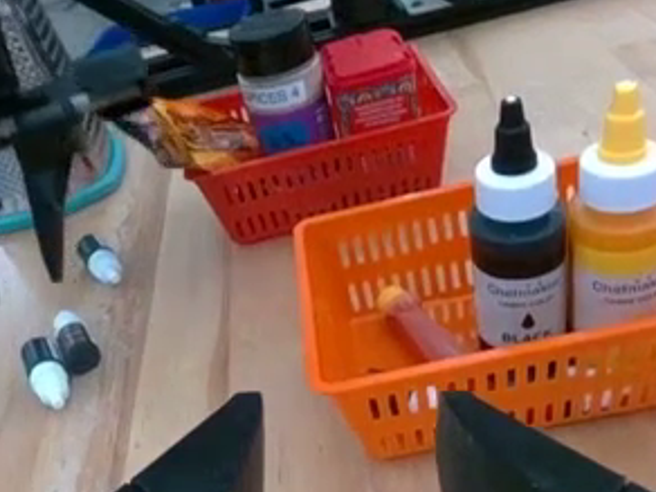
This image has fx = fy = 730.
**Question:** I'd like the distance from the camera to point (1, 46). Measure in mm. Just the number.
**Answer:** 330

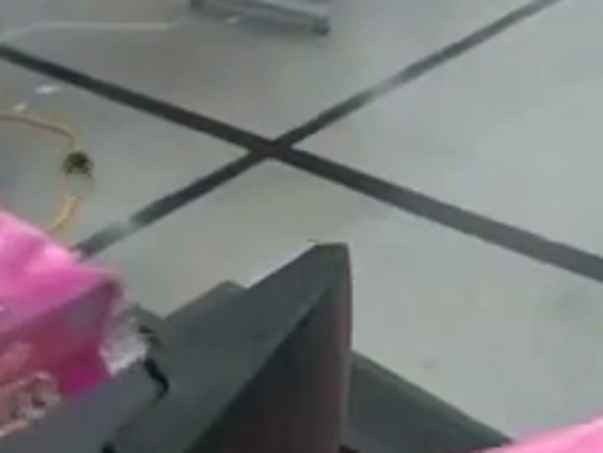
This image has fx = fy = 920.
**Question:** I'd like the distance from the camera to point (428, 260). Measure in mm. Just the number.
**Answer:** 1834

